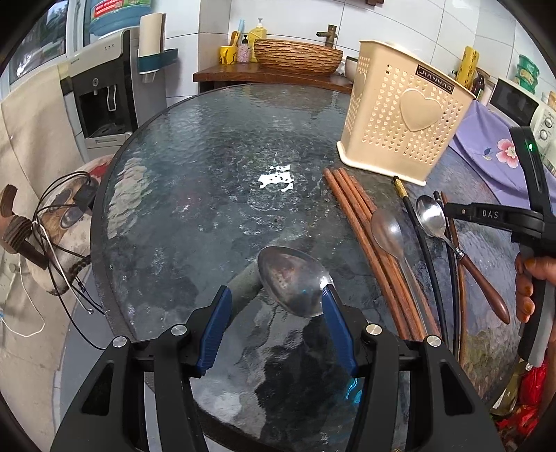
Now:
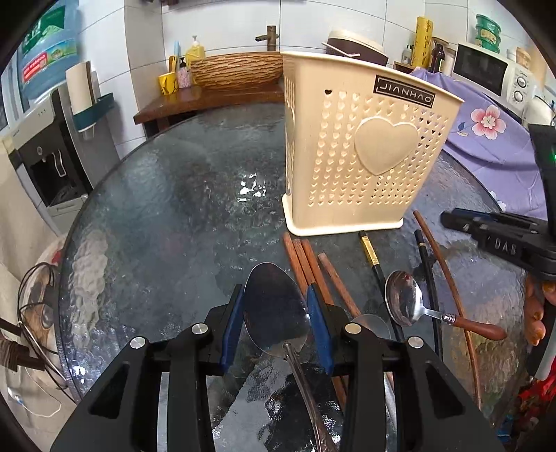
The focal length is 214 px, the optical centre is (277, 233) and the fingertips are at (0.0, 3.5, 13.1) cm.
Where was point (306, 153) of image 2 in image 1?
[369, 101]
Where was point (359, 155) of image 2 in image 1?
[401, 112]
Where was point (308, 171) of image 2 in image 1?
[367, 114]
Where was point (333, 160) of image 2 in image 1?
[385, 110]
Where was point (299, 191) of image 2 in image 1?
[357, 128]
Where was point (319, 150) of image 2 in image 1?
[378, 100]
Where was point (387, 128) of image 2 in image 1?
[421, 98]
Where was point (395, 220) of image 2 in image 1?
[419, 178]
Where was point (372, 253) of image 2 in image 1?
[402, 188]
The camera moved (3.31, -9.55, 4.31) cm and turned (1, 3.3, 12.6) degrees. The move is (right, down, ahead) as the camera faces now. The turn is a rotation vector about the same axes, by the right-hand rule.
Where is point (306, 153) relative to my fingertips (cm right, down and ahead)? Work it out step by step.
In image 1: (369, 101)
Lens distortion: too large to triangulate
Estimated depth ≈ 13.7 cm
Right of the camera ≈ 2.0 cm
Down from the camera ≈ -5.4 cm
Offset = (right, down, depth) - fingertips = (2.0, -5.4, 13.7) - (0.0, 3.5, 13.1) = (2.0, -8.9, 0.6) cm
If I closed now, would that point be between the fingertips? no
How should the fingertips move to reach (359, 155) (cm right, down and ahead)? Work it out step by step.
In image 1: (401, 112)
Lens distortion: too large to triangulate
Estimated depth ≈ 13.8 cm
Right of the camera ≈ 5.8 cm
Down from the camera ≈ -5.6 cm
Offset = (right, down, depth) - fingertips = (5.8, -5.6, 13.8) - (0.0, 3.5, 13.1) = (5.8, -9.1, 0.7) cm
If I closed now, would that point be between the fingertips? no
